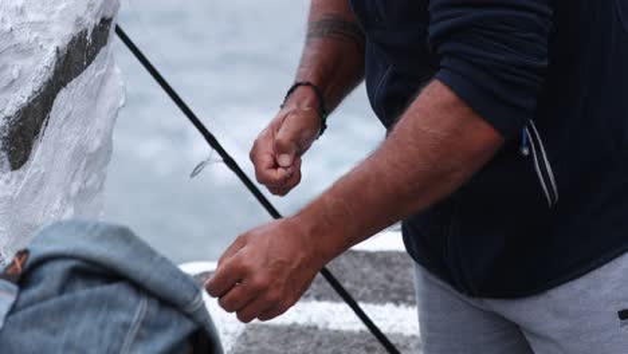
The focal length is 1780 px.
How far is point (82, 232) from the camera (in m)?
1.461
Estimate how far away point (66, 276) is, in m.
1.442
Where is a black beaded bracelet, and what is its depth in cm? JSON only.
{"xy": [320, 102], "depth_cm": 214.2}
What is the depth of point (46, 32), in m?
2.172
